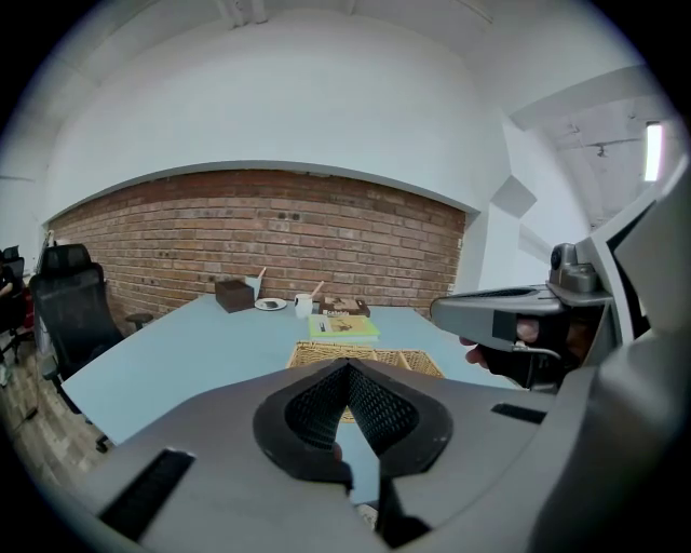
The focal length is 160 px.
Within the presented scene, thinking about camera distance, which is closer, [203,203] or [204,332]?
[204,332]

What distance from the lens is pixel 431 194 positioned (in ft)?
2.559

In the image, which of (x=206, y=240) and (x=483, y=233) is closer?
(x=206, y=240)

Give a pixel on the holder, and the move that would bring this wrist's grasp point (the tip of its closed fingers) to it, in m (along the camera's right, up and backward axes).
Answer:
(371, 354), offset (0.049, -0.121, -0.237)

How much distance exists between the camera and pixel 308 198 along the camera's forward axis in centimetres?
77.4

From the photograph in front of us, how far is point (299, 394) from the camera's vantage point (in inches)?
2.55

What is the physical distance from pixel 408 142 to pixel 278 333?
41.58 inches

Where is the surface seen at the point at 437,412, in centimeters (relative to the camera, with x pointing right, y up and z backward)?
(3.6, -5.4, -4.9)

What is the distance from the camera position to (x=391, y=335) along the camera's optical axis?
0.615 meters

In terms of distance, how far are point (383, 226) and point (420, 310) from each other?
59.6 centimetres

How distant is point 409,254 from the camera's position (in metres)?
0.928

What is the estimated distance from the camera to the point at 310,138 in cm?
59.3

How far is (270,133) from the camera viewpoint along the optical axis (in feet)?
1.823

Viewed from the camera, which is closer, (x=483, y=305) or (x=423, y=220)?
(x=483, y=305)

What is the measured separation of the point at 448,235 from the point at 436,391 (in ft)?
3.709

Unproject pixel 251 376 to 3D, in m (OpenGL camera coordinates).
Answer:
(-0.229, -0.236, -0.323)

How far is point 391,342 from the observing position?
0.561 metres

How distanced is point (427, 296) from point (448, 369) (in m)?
0.649
